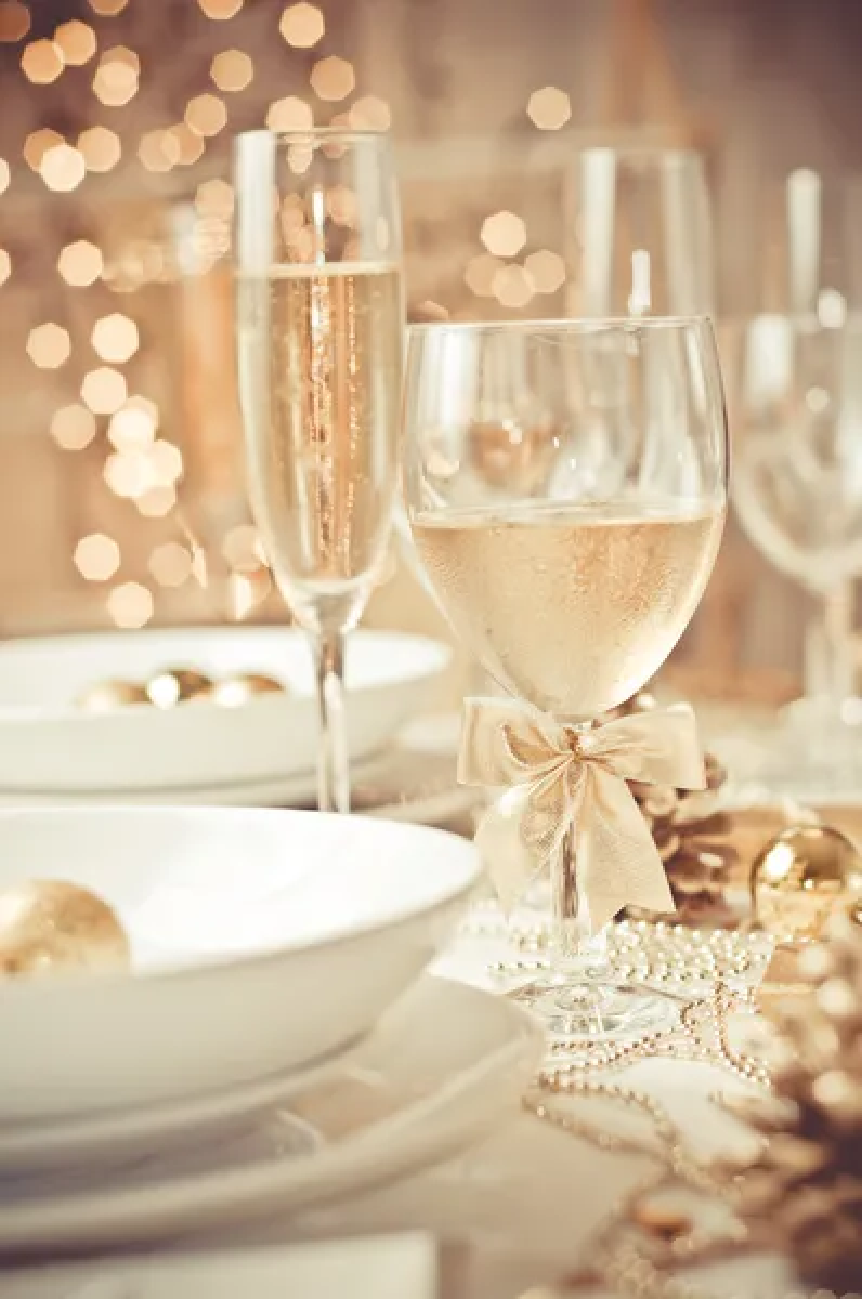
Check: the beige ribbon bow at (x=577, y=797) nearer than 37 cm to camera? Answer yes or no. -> no
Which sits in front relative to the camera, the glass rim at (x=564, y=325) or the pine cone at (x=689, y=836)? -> the glass rim
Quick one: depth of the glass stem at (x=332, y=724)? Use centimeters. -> 99.9 cm
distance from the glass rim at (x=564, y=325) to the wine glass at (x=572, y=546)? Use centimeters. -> 5.7 cm
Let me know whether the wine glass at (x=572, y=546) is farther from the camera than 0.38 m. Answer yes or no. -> yes
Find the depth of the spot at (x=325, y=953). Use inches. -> 27.7 in
